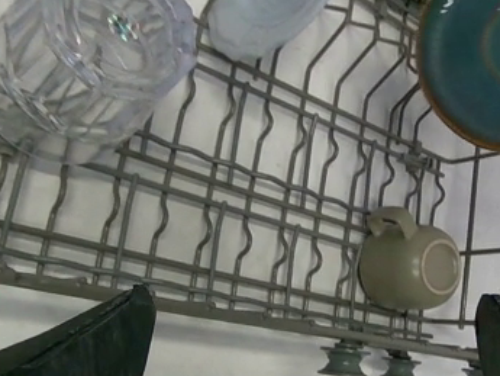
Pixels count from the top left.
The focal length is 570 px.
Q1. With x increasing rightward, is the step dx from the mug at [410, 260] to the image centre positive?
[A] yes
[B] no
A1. B

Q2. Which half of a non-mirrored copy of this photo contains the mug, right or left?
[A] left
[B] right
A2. B

